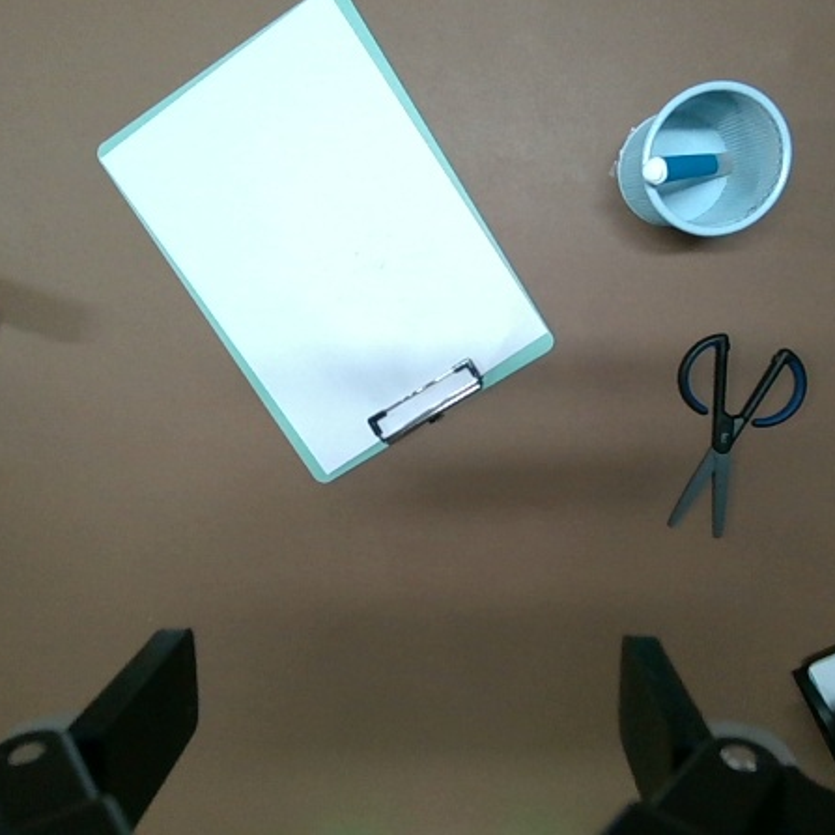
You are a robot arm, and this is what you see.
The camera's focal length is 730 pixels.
Edge to edge, the clipboard at pixel [294, 185] spans twenty-two centimetres.
From the lens, the clipboard at pixel [294, 185] is about fifty-four centimetres away.
The Euclidean distance from the clipboard at pixel [294, 185] to the blue marker at pixel [664, 170] measures twenty-seven centimetres.
